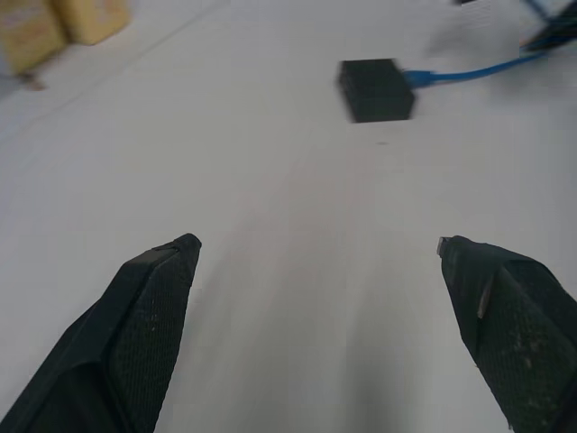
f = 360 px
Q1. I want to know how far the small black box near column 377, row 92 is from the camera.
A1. 0.247 metres

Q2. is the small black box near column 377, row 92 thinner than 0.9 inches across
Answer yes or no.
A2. No

